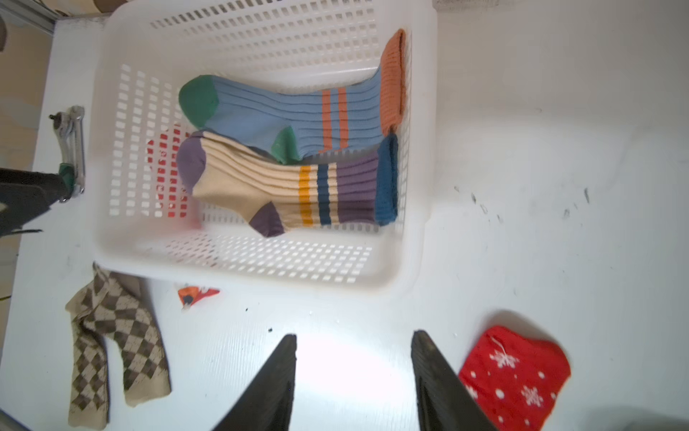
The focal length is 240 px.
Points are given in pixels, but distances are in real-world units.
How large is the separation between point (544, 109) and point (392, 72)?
6.40 inches

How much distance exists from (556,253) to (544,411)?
5.50 inches

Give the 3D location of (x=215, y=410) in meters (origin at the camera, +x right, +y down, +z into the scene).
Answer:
(-0.174, 0.247, 0.323)

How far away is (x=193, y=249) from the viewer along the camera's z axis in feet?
0.887

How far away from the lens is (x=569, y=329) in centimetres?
22.7

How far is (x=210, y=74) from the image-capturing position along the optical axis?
0.307m

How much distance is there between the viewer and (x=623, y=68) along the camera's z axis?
22.6 centimetres

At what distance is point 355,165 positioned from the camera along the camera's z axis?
0.869ft

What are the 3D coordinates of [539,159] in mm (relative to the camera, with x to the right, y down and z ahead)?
(193, -50, 239)

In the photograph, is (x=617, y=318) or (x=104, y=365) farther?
(x=104, y=365)

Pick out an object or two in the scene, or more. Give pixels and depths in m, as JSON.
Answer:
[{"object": "blue-grey sock", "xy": [282, 115], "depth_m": 0.293}]

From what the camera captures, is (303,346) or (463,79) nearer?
(463,79)

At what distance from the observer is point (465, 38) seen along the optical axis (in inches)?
10.29

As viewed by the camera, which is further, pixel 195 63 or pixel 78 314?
pixel 78 314

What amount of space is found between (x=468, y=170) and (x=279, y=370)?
0.251m

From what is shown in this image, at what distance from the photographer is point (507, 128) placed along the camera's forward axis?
0.248 meters

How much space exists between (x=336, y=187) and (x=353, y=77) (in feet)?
0.418

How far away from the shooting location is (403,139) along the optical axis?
0.198 m
